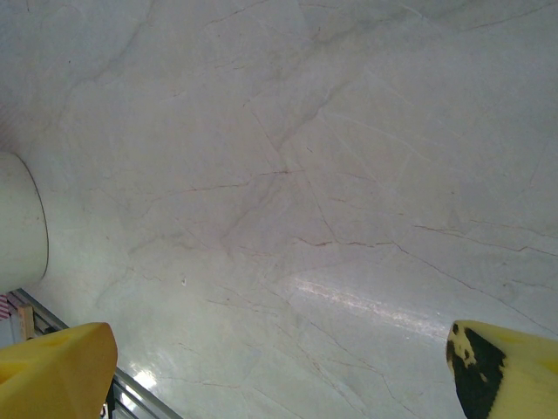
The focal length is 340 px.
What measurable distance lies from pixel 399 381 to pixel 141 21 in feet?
1.122

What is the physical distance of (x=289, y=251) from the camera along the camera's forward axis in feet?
0.793

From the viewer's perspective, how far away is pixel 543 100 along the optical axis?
0.477ft

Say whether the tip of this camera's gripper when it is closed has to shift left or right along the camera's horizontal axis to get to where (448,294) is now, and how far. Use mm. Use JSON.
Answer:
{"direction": "right", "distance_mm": 91}

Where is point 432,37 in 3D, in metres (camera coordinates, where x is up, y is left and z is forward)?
(0.085, -0.077, 0.166)

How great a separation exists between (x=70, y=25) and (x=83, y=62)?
0.045 m

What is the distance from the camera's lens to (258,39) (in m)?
0.227

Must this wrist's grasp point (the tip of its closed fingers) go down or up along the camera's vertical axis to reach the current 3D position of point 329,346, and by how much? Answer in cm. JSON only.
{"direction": "down", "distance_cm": 5.8}

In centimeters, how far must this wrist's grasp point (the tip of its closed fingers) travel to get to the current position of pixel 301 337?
16.6

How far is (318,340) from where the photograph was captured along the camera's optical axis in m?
0.239

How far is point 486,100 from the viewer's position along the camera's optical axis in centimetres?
15.8

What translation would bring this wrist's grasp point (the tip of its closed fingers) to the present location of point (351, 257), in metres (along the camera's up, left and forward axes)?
(0.006, -0.046, 0.120)

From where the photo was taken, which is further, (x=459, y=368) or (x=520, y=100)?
(x=520, y=100)

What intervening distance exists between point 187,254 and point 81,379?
9.25 inches

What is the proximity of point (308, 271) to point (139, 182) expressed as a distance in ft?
0.661

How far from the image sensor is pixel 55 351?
0.073 metres

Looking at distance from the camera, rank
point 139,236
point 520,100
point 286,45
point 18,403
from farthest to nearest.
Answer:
point 139,236 → point 286,45 → point 520,100 → point 18,403

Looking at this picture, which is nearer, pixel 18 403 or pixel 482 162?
pixel 18 403

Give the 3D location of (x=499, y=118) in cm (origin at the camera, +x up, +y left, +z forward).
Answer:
(4.2, -10.3, 15.6)

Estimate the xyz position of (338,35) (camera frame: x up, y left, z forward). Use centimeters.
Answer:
(10.0, -3.6, 19.4)

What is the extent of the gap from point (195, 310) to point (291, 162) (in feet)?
0.575

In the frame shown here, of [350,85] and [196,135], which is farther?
[196,135]

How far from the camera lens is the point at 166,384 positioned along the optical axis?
0.374 m

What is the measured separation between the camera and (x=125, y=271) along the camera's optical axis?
0.386 meters

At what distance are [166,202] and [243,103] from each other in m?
0.127

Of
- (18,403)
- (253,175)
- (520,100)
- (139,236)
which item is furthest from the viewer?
(139,236)

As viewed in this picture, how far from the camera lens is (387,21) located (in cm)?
17.7
